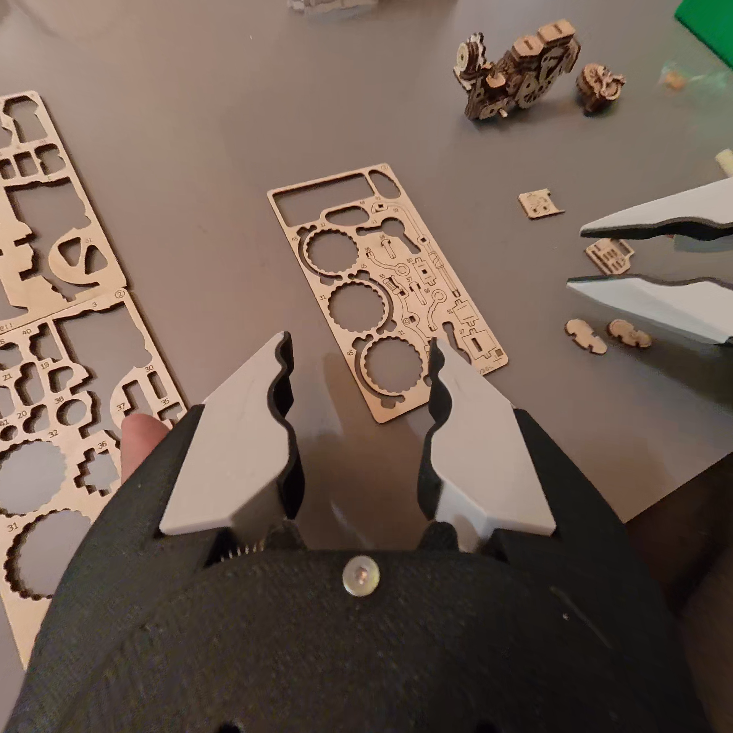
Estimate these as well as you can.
Q: From the camera, how far is the grey table near x=222, y=130 (mm)? A rough figure will do. Number only.
A: 216
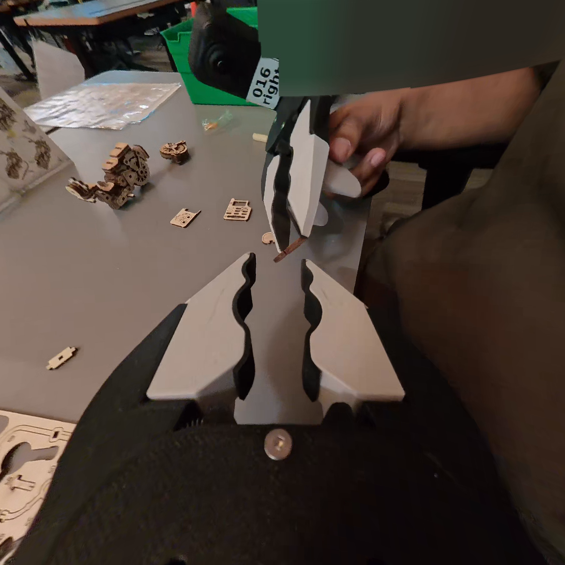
Q: From the camera, how far is the table near x=122, y=290 (mm)? A rough figure will do. Number only.
A: 222
